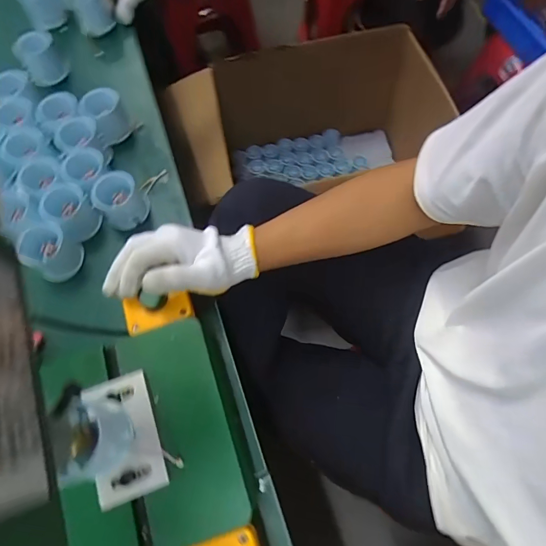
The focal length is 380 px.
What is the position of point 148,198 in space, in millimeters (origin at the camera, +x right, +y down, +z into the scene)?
(-169, -101, 515)

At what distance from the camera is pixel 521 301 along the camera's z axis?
0.307 meters

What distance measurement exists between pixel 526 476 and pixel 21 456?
1.216ft

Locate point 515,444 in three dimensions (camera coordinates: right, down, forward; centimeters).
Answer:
(21.1, 14.9, 32.9)

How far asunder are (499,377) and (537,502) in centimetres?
9.8

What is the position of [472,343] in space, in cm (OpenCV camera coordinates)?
(20.6, 7.3, 39.0)

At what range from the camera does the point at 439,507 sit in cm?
45.9

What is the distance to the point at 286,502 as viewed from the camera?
1.101 m

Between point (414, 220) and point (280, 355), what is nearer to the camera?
point (414, 220)

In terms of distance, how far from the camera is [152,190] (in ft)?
1.705

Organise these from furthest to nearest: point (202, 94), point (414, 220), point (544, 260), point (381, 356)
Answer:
1. point (202, 94)
2. point (381, 356)
3. point (414, 220)
4. point (544, 260)

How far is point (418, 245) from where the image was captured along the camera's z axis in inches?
20.73

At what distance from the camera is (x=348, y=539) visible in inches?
41.13

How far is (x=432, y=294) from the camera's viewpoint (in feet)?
1.651

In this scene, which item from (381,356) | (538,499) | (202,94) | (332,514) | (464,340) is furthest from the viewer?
(332,514)

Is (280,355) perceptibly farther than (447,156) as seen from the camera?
Yes

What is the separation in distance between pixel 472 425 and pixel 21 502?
0.413 meters

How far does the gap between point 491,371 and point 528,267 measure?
11.8 centimetres

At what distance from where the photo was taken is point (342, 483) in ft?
1.841

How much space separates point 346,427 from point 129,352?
0.351 meters

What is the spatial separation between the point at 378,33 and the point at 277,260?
97.3 cm

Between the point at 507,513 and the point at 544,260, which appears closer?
the point at 544,260

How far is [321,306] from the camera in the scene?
566 millimetres
